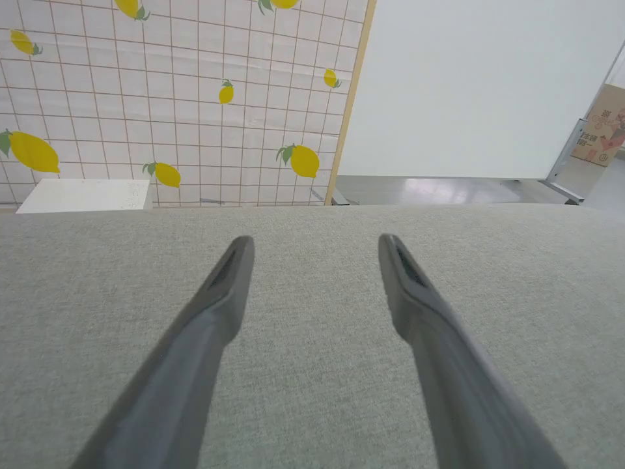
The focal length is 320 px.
sensor-to-white partition at pixel (474, 85) distance (cm) ... 104
the lemon-printed tile panel at pixel (115, 98) to the white partition at pixel (474, 85) dist (cm) ... 105
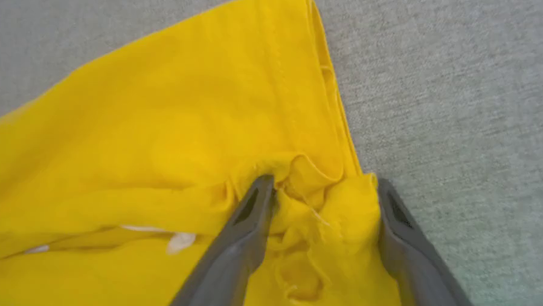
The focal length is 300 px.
sensor-to-garment at pixel (165, 140) distance (cm) ... 12
point (252, 187) to the garment at pixel (165, 140) dist (cm) ... 4
